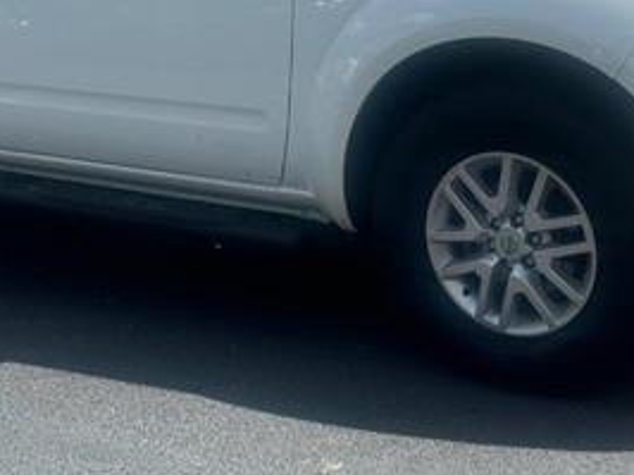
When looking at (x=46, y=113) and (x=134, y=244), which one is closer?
(x=46, y=113)

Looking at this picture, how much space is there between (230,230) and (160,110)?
1.45 feet

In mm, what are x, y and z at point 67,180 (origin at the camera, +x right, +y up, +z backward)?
(-831, 190, -6210)

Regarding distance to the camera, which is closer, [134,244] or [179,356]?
[179,356]

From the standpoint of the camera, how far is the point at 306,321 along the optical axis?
20.2 ft

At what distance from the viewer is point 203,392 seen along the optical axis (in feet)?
18.3

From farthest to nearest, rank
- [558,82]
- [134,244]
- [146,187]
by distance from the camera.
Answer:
[134,244]
[146,187]
[558,82]

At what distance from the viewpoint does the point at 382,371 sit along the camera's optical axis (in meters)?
5.64

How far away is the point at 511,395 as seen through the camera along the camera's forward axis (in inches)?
211

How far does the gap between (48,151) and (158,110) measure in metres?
0.55

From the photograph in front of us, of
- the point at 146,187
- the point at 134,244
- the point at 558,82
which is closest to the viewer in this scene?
the point at 558,82

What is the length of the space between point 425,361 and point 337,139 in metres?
0.76

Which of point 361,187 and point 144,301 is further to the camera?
point 144,301

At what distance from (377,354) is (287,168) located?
26.2 inches

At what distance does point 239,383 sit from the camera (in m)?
5.62

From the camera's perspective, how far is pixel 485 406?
5.31 metres

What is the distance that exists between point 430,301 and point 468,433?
0.43m

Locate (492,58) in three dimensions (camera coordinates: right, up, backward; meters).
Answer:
(0.48, 0.49, -5.09)

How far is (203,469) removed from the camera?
5.00 meters

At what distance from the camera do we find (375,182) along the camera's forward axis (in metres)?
5.41

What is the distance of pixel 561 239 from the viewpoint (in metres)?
5.19

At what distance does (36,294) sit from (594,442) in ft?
7.81

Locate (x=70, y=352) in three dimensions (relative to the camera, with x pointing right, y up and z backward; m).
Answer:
(-0.79, -0.36, -5.98)
